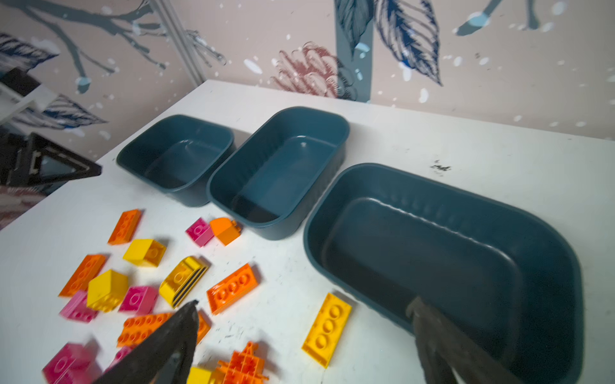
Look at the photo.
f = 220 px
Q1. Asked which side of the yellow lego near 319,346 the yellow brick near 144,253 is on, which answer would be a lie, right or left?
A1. Right.

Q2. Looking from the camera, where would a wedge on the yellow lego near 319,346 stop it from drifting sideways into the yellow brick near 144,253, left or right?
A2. Left.

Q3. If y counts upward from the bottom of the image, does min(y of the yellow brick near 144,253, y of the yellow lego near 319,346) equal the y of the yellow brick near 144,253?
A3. No.

